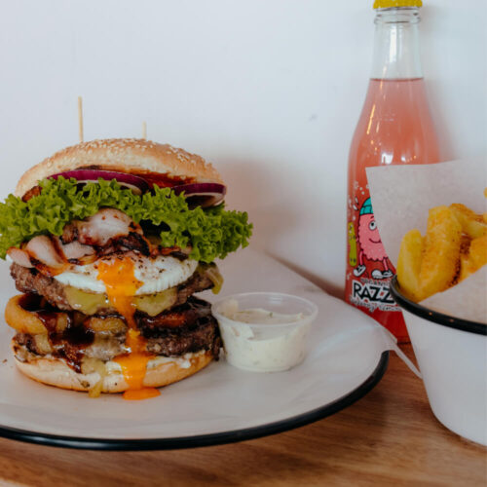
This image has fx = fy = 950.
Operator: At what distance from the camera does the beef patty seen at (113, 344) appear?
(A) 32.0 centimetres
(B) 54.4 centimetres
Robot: (B)
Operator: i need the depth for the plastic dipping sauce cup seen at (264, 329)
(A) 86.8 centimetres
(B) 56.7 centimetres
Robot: (B)
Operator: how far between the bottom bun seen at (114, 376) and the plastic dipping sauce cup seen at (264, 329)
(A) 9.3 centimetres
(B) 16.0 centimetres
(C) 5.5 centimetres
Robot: (A)
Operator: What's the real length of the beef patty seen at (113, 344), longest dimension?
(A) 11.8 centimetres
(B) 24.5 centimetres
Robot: (A)
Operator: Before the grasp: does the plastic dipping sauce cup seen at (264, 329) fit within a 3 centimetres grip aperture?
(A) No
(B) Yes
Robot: (A)
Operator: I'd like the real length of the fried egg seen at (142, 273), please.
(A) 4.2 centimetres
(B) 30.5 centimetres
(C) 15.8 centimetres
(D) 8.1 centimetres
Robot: (D)
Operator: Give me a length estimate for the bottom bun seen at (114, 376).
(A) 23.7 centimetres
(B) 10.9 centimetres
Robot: (B)
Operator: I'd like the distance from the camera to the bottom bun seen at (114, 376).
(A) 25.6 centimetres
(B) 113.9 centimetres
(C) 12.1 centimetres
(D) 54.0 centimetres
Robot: (D)
